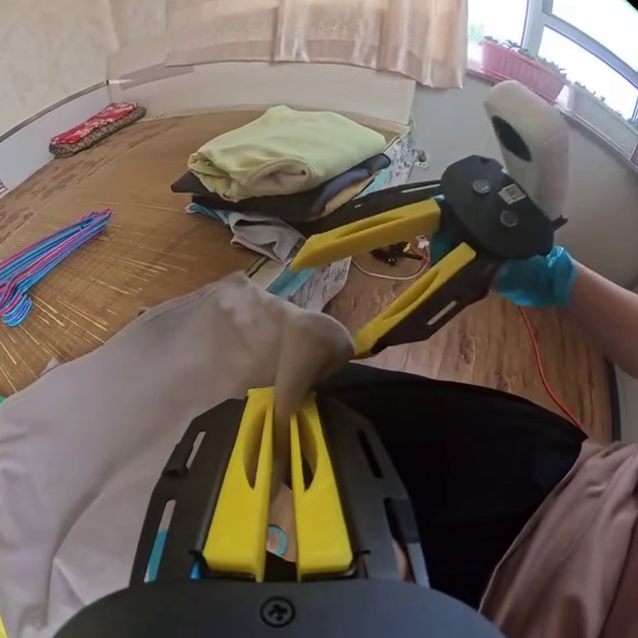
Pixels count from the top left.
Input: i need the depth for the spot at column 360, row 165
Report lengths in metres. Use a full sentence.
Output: Along the camera's viewing axis, the spot at column 360, row 165 is 0.561 m out.
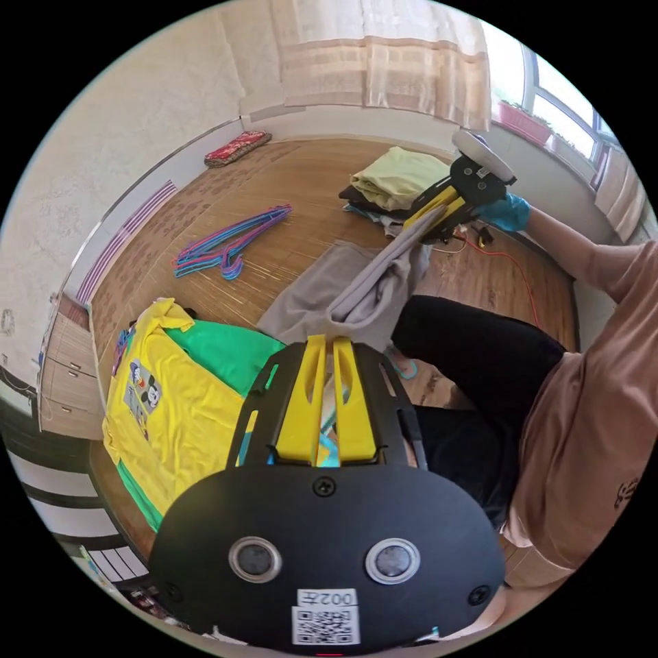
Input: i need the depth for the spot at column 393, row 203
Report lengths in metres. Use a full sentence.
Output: Along the camera's viewing axis, the spot at column 393, row 203 is 0.451 m out.
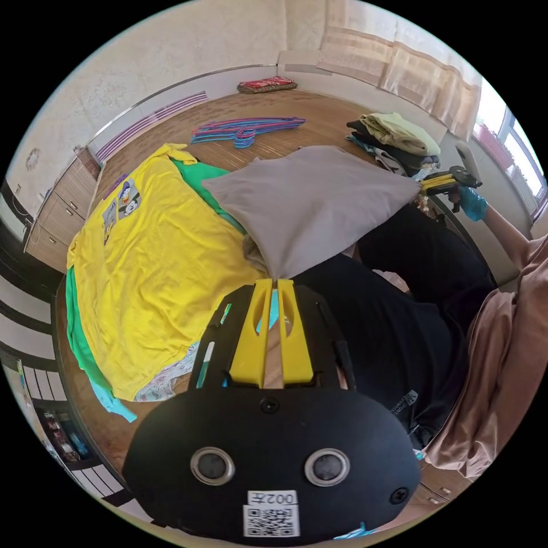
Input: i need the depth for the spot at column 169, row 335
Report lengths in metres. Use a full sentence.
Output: Along the camera's viewing axis, the spot at column 169, row 335 is 0.253 m out.
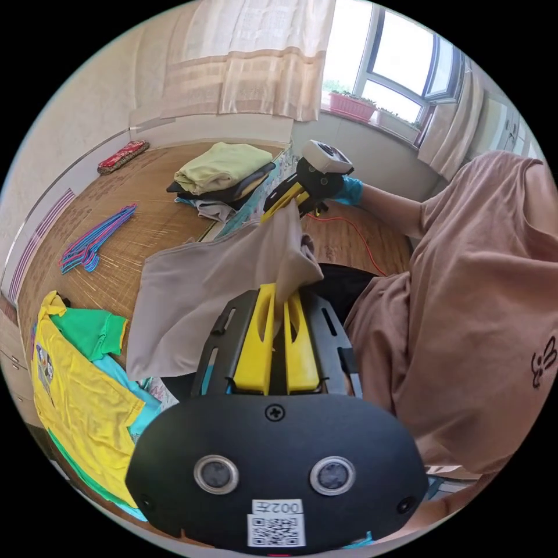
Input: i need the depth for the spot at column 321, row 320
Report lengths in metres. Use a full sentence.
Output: Along the camera's viewing axis, the spot at column 321, row 320 is 0.088 m out.
